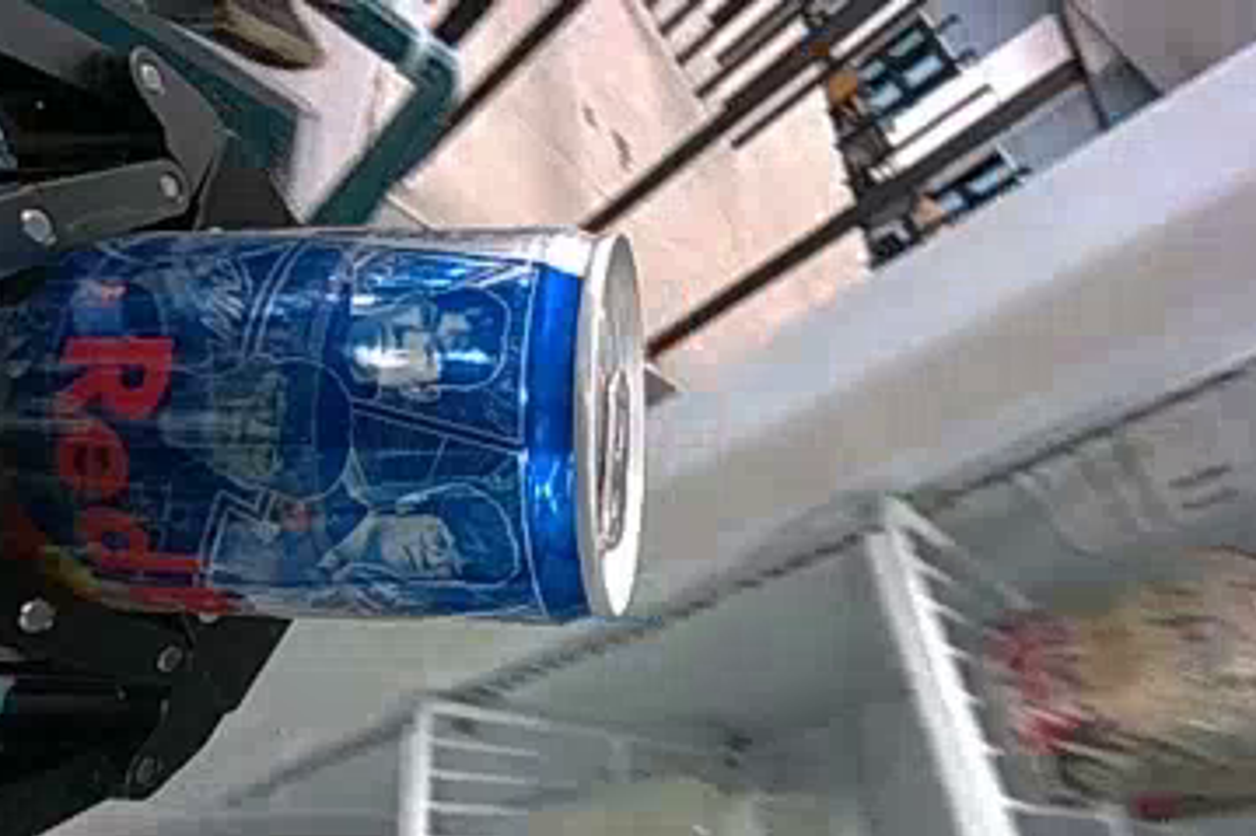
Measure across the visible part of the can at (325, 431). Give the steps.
Real size ≈ 5.6 cm
Opposite edges: (325, 229), (325, 613)
Size in pixels = 613 − 229 = 384 px
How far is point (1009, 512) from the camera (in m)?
0.333
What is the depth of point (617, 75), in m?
2.160
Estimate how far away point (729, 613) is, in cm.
38.1
